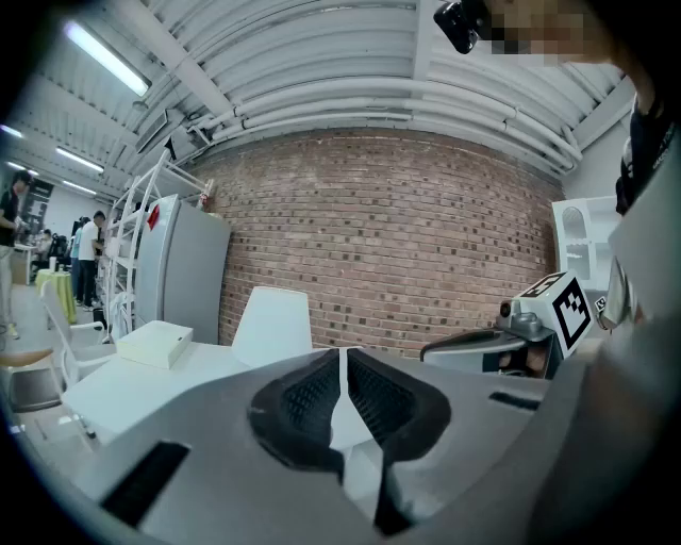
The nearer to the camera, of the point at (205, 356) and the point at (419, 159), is the point at (205, 356).
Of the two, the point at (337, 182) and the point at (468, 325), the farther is the point at (337, 182).
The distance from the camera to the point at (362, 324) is 1042 millimetres.
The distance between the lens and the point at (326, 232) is 1151 millimetres.
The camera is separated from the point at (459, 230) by 991 millimetres.
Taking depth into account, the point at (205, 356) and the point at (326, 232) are 1024 millimetres apart.
